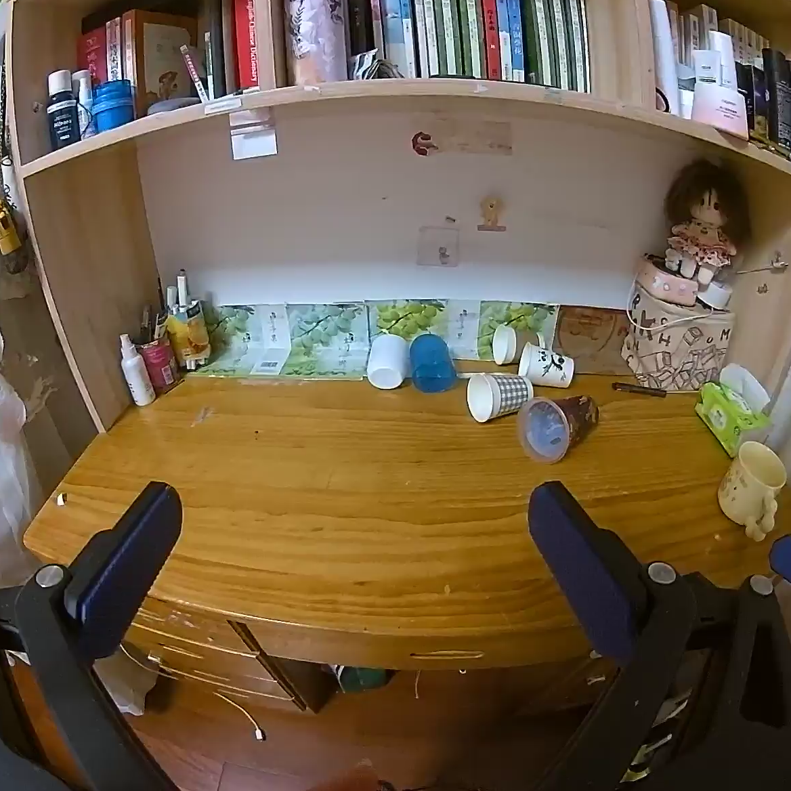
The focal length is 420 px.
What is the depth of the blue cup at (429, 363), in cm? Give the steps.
Real size ≈ 7.0 cm
Endpoints: (410, 370), (450, 357)
Size in pixels = √((450 - 410)² + (370 - 357)²) = 42 px
Depth = focal length × real size / size in pixels = 420 × 7.0 / 42 = 70.0 cm
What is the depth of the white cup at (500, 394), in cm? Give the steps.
Real size ≈ 6.1 cm
Endpoints: (500, 374), (500, 416)
Size in pixels = 416 - 374 = 42 px
Depth = focal length × real size / size in pixels = 420 × 6.1 / 42 = 61.0 cm
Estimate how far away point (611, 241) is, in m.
0.626
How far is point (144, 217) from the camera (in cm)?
70.1
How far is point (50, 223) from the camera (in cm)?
46.2
